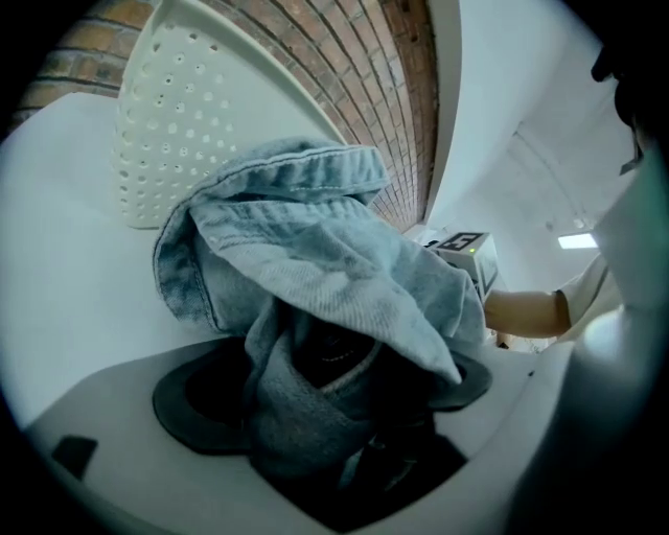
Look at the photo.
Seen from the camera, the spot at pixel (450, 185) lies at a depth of 1199 mm.
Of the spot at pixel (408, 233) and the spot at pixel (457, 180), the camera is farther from the spot at pixel (408, 233).
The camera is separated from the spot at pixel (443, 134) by 569 mm.
